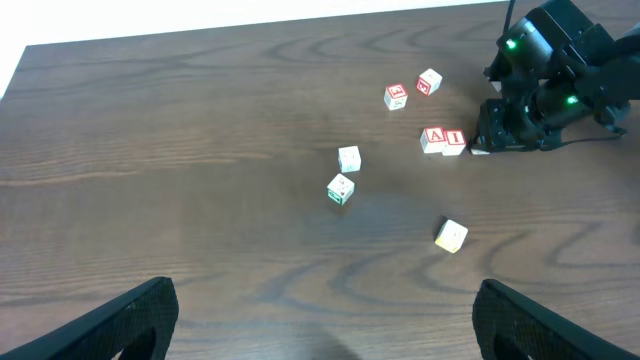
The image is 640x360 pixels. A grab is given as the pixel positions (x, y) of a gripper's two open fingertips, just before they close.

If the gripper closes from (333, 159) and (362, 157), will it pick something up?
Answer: Yes

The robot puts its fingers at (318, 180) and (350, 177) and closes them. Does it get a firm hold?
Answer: No

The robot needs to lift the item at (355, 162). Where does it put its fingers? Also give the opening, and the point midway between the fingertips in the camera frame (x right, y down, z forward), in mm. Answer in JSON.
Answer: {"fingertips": [[333, 164], [364, 161]], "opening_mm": 51, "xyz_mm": [42, -27, 527]}

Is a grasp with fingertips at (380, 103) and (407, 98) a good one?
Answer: Yes

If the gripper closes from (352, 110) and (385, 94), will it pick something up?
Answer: No

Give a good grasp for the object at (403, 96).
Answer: [[383, 90], [406, 110]]

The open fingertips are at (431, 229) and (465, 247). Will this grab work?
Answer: Yes

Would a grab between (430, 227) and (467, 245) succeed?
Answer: Yes

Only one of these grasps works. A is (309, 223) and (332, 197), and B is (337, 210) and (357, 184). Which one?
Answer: B

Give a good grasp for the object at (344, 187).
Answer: [[317, 185], [363, 202]]

